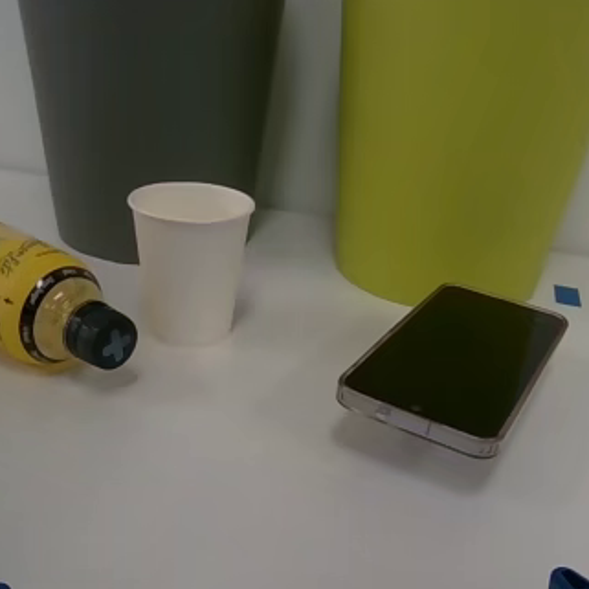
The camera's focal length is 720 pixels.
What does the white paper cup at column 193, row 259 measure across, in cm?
Side to side, the width of the white paper cup at column 193, row 259 is about 6.0 cm.
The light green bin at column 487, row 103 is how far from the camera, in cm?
The light green bin at column 487, row 103 sits 42.8 cm from the camera.
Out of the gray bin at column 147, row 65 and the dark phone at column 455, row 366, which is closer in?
Of the gray bin at column 147, row 65 and the dark phone at column 455, row 366, the camera is closer to the dark phone.
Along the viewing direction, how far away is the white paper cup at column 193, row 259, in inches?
The distance between the lens and the white paper cup at column 193, row 259 is 15.7 in.
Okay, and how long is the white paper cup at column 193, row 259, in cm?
From one end to the other, the white paper cup at column 193, row 259 is roughly 10.1 cm.
